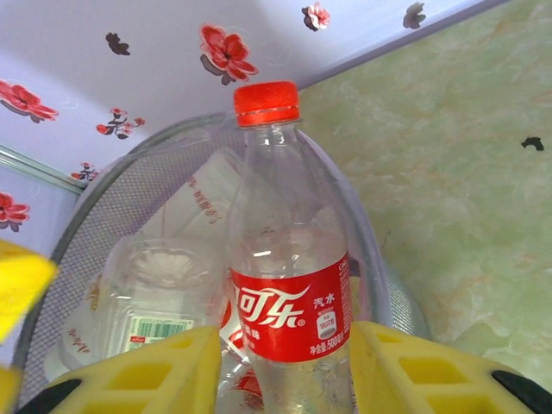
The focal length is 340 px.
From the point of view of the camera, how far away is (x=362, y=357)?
8.0 cm

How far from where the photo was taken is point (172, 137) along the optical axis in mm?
239

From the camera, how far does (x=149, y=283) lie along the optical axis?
0.193m

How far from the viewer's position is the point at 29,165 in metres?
0.819

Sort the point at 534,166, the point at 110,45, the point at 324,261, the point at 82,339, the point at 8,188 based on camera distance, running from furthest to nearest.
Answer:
the point at 8,188 > the point at 110,45 > the point at 534,166 > the point at 82,339 > the point at 324,261

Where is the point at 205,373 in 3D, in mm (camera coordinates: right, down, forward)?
(-17, 39, 78)

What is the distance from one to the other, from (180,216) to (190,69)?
17.95 inches

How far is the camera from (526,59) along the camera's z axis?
40.8cm

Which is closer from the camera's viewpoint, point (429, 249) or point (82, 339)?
point (82, 339)

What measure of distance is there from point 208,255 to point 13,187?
0.851 metres

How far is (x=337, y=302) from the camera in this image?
0.523ft

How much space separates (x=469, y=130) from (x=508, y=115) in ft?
0.142

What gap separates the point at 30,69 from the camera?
1.914ft

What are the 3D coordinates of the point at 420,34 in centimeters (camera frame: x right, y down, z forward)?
(21.7, -26.5, 50.8)

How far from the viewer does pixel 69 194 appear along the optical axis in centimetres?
90.6

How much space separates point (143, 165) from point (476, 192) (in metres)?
0.353

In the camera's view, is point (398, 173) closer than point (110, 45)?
Yes
